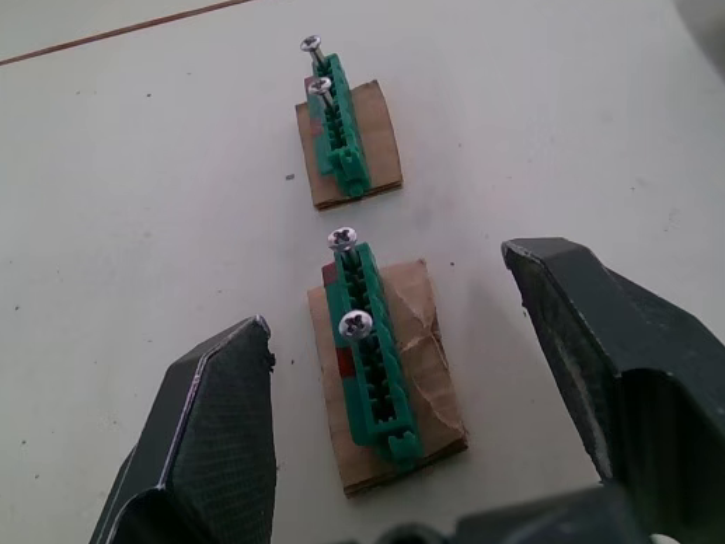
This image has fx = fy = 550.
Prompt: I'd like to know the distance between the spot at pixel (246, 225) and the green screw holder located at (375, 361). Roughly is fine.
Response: Somewhere around 66 millimetres.

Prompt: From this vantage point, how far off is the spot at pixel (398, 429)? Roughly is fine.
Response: Depth: 96 millimetres.

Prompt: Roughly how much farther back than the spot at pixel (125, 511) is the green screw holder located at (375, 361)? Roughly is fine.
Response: 34 millimetres more distance.

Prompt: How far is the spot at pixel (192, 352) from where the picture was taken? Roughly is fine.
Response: Roughly 85 millimetres from the viewpoint.

